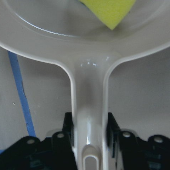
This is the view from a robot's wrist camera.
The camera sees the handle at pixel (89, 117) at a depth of 156 mm.
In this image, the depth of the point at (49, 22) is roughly 177 mm.
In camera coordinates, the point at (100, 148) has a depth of 151 mm.
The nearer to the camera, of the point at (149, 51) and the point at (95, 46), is the point at (149, 51).
